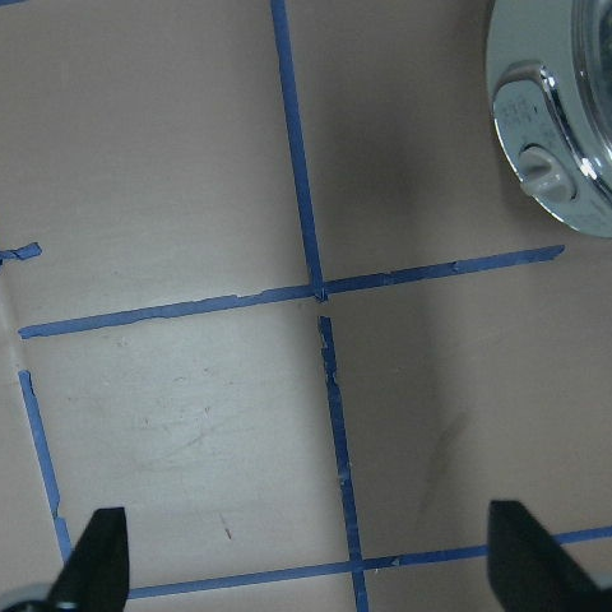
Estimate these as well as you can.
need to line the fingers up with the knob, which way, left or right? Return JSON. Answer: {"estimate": "right"}
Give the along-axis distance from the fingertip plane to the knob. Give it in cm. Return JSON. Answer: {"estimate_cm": 20.0}
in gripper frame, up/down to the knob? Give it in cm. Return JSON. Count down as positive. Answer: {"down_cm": -11.2}
